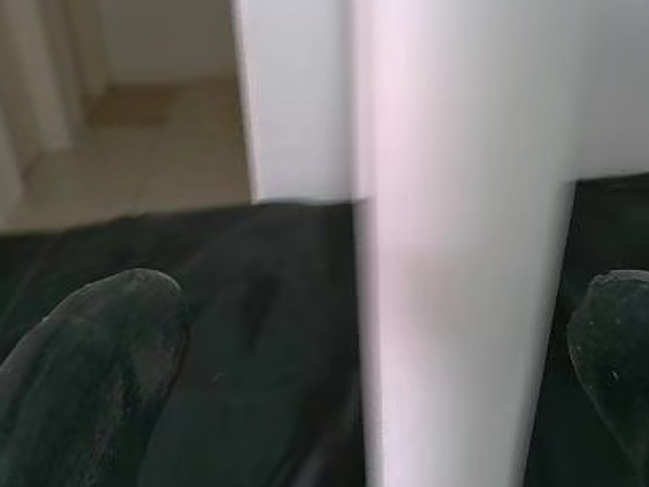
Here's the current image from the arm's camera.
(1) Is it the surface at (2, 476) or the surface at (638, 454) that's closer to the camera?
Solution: The surface at (2, 476).
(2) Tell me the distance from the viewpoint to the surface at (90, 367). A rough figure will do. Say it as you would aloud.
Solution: Seven centimetres.
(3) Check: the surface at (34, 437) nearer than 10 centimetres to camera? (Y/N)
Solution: Y.
